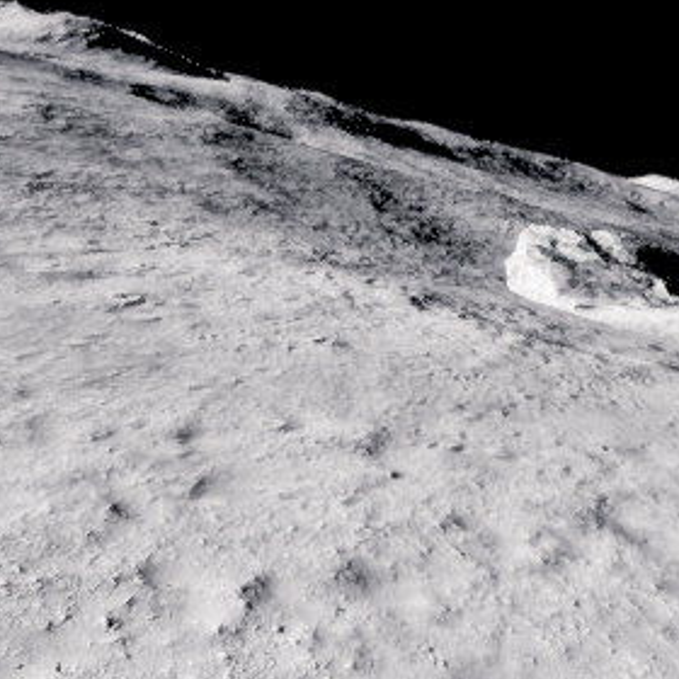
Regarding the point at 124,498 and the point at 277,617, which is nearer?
the point at 277,617

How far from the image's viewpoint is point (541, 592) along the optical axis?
29.4ft

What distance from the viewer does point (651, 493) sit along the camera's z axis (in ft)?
41.7

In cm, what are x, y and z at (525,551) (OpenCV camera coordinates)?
(200, 229, 986)

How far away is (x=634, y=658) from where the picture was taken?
8.06 m

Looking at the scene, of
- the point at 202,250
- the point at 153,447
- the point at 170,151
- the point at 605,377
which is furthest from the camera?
the point at 170,151

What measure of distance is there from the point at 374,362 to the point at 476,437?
487 centimetres

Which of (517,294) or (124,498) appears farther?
(517,294)

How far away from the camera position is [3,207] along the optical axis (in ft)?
118

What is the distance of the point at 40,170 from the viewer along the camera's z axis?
49.4 metres

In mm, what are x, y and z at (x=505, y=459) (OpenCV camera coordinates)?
(2442, 1716, 13061)

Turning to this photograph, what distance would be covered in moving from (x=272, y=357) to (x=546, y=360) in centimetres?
900

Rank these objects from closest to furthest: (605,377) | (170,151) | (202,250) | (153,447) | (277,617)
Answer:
(277,617), (153,447), (605,377), (202,250), (170,151)

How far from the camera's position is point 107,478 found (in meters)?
9.64

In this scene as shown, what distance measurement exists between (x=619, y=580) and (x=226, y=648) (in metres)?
4.72

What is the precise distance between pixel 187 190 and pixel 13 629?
52655 millimetres

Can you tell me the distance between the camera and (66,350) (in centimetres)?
1491

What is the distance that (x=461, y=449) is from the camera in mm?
13157

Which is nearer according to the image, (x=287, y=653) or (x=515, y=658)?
(x=287, y=653)

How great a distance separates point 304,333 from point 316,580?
12.5 meters

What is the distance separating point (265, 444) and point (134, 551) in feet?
12.3

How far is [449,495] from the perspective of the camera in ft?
36.5

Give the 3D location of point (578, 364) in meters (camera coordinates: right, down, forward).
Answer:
(6.32, 0.47, 22.92)
